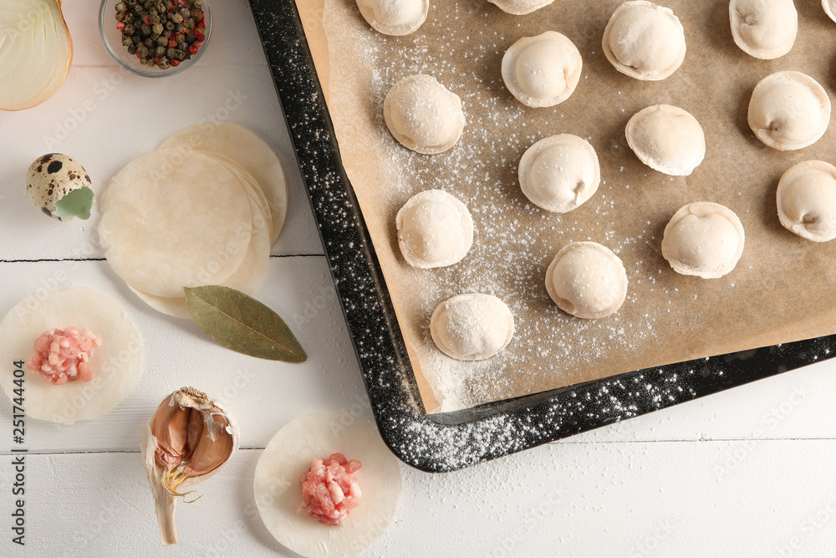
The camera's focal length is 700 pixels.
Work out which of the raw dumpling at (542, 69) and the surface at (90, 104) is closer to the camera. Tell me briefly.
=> The raw dumpling at (542, 69) is the nearer one.
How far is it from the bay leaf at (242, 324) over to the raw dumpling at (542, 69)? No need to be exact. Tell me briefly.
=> Around 0.17 meters.
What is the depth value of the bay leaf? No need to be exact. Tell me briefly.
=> Maybe 0.31 meters.
